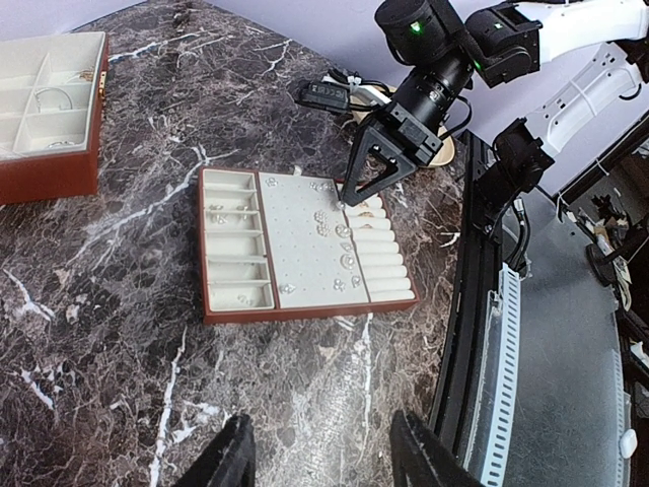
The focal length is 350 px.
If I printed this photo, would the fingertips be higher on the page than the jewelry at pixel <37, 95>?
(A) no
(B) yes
(A) no
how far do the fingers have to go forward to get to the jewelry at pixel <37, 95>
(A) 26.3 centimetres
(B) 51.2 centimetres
(A) 26.3 centimetres
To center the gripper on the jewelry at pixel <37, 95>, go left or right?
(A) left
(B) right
(A) left
